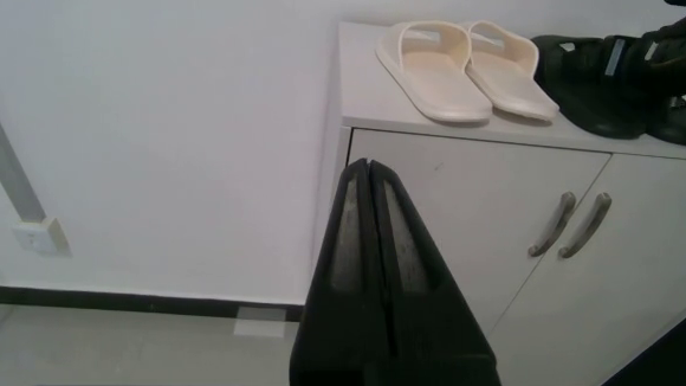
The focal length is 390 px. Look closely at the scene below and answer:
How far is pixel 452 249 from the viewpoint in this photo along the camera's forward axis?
48.5 cm

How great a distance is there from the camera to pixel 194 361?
3.158ft

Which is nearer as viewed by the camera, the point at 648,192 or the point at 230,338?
the point at 648,192

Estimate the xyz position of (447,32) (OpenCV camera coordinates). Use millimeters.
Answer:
(120, -185, 446)

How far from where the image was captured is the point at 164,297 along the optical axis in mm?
978

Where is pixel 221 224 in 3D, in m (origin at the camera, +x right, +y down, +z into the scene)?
(-0.265, 0.067, 0.842)

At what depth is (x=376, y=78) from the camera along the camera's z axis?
430 millimetres

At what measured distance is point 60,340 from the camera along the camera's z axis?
941 mm

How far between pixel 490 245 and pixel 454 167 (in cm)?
14.2

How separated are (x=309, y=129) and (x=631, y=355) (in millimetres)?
698

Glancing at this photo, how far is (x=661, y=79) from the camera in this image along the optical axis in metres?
0.384

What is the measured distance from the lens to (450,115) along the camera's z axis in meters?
0.359

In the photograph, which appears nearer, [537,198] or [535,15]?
[537,198]

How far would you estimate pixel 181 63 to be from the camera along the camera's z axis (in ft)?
2.063

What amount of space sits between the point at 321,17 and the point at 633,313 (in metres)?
0.667

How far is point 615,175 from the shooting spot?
0.425m

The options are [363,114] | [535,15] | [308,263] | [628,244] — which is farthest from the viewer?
[308,263]

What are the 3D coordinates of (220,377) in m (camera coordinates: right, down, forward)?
(-0.302, 0.452, 0.950)

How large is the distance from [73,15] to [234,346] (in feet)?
2.621

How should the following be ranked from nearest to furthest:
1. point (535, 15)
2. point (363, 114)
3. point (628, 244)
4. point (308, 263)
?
point (363, 114) < point (628, 244) < point (535, 15) < point (308, 263)

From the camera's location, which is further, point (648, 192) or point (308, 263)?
point (308, 263)

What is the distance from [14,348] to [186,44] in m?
0.870

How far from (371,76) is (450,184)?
14.8cm
